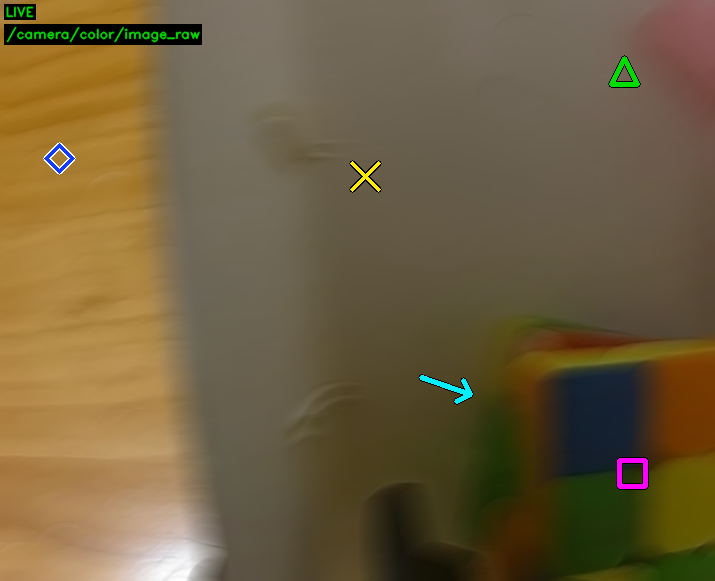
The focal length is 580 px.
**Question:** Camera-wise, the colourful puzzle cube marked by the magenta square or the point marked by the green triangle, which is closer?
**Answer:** colourful puzzle cube marked by the magenta square

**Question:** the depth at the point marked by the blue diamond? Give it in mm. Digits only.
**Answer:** 144

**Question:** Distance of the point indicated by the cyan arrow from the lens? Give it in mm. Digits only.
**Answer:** 140

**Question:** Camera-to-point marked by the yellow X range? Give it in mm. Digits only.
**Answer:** 139

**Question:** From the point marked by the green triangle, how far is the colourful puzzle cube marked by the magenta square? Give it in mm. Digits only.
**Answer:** 109

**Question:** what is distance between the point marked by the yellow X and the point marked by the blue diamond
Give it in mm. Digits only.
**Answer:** 86

